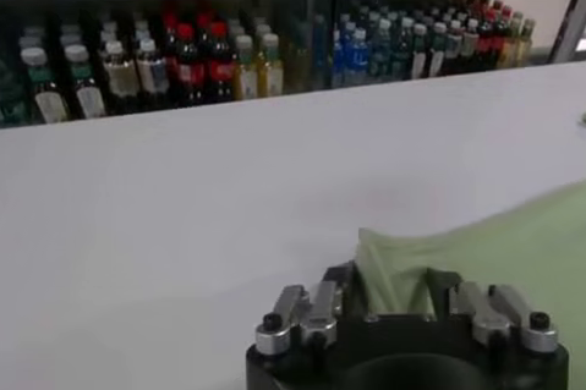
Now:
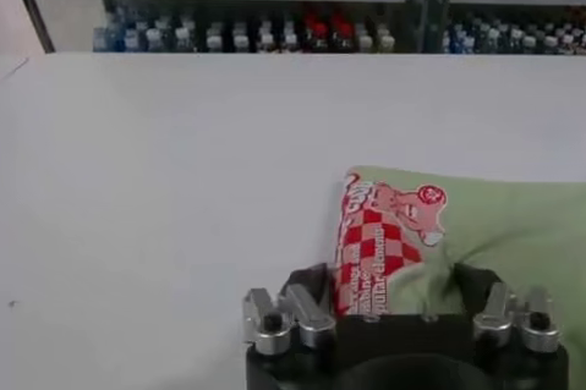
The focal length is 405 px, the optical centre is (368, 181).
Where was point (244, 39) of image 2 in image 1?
[80, 50]
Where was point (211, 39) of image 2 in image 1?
[27, 52]
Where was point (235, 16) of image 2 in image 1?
[61, 16]
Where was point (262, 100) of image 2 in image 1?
[129, 217]
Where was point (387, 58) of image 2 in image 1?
[303, 100]
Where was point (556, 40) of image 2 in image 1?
[444, 26]
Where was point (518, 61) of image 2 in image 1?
[459, 85]
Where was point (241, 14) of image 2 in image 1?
[70, 11]
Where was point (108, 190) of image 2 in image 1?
out of view
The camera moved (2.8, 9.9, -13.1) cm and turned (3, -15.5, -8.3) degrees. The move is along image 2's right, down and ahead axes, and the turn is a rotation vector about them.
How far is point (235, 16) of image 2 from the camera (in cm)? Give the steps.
Same point in image 1: (61, 16)
Lens distortion: small
Corrected for the turn = (61, 16) rotated by (-3, 15.5, 8.3) degrees = (231, 32)
Disparity in y = 32 - 16 = 16 px
Pixels from centre = 32 - 181 = -149 px
Depth = (focal length * move down - pixels from centre * move ahead) / disparity = (405 * 9.9 - (-149) * (-13.1)) / 16 = (4009.5 - 1951.9) / 16 = 2057.6 / 16 = 128.6 cm
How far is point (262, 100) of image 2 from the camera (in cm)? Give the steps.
Same point in image 1: (129, 217)
Lens distortion: small
Corrected for the turn = (129, 217) rotated by (-3, 15.5, 8.3) degrees = (255, 210)
Disparity in y = 210 - 100 = 110 px
Pixels from centre = 210 - 181 = 29 px
Depth = (focal length * move down - pixels from centre * move ahead) / disparity = (405 * 9.9 - 29 * (-13.1)) / 110 = (4009.5 - (-379.9)) / 110 = 4389.4 / 110 = 39.9 cm
